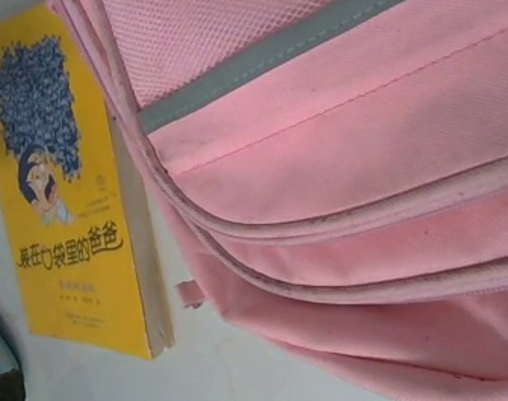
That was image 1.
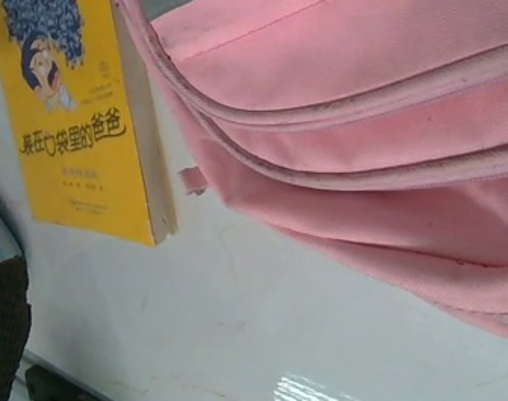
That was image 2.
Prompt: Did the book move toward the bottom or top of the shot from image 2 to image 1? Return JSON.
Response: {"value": "bottom"}

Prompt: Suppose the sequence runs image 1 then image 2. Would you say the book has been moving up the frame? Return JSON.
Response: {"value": "yes"}

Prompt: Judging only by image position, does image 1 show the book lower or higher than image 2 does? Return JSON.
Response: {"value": "lower"}

